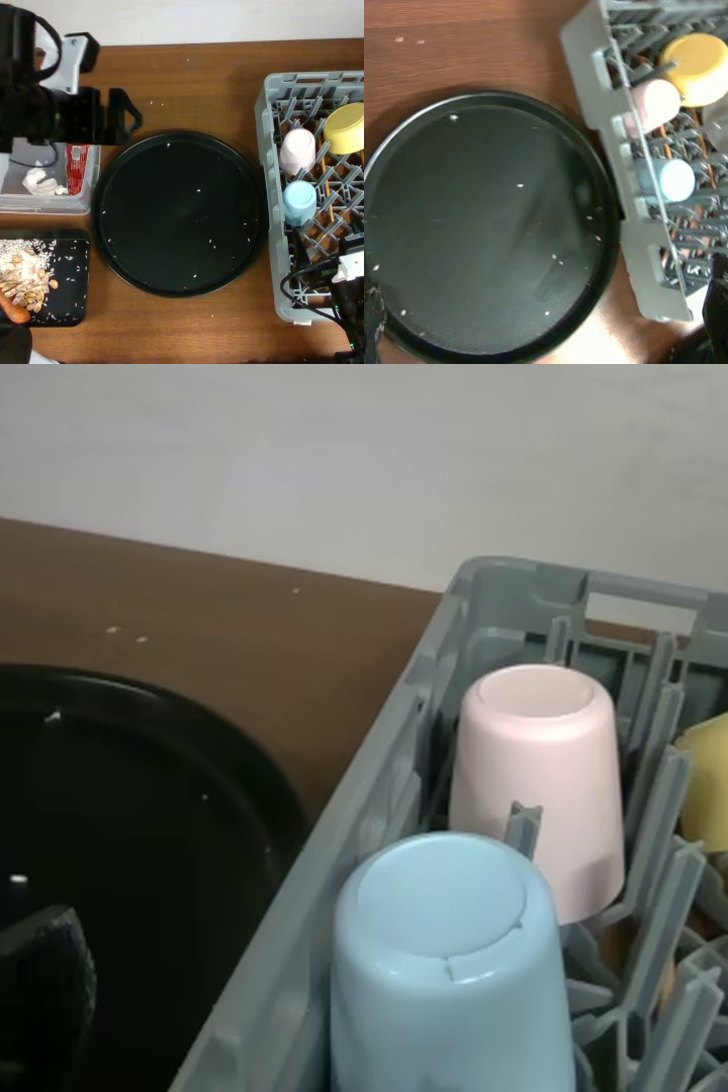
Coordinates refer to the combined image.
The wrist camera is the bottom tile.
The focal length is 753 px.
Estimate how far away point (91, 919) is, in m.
0.301
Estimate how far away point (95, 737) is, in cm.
40.8
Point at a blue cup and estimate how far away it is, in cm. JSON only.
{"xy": [448, 952], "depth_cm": 17.8}
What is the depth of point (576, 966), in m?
0.296
